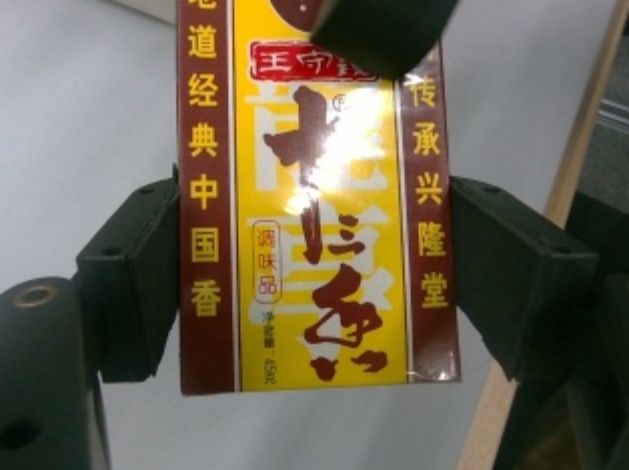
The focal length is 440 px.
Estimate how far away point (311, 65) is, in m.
0.086
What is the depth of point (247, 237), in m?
0.082
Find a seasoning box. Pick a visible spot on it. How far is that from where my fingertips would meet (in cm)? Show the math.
Where the fingertips would meet: at (305, 211), depth ≈ 10.8 cm
Seasoning box: at (317, 277), depth ≈ 8.3 cm
Forward = object depth - fingertip depth = 8.3 - 10.8 = -2.5 cm
Right of the fingertips ≈ 0.1 cm
Down from the fingertips ≈ 1.4 cm
Straight-line distance = sqrt(forward^2 + right^2 + down^2) = sqrt((-2.5)^2 + 0.1^2 + 1.4^2) = 2.9 cm
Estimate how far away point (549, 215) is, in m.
0.203
